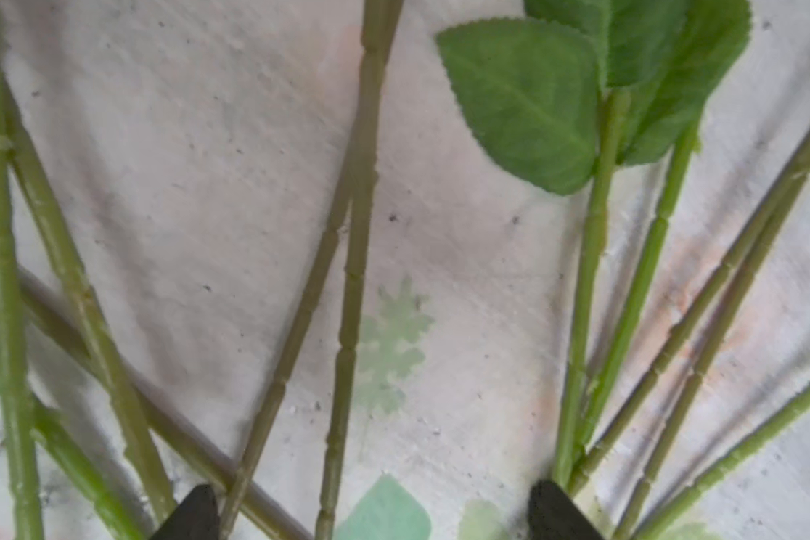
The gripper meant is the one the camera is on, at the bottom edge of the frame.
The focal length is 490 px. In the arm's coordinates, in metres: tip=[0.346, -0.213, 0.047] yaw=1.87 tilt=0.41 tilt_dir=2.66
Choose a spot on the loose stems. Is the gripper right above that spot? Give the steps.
Loose stems: at (361, 178)
Where the gripper would land: (341, 418)
Offset right in the image ≈ 0.006 m
Offset up in the image ≈ 0.059 m
Image right, in the arm's axes = (cos(yaw), sin(yaw)) = (cos(1.87), sin(1.87)) = (-0.295, 0.956)
Image up, in the arm's axes = (-sin(yaw), cos(yaw)) = (-0.956, -0.295)
Move = offset right × image right + offset up × image up = 0.006 × (-0.295, 0.956) + 0.059 × (-0.956, -0.295) = (-0.058, -0.012) m
Goal = tip + move = (0.346, -0.213) + (-0.058, -0.012) = (0.288, -0.225) m
Length of the move = √((-0.058)² + (-0.012)²) = 0.059 m
Lined up (within 0.02 m)? 0.059 ≥ 0.02, so no
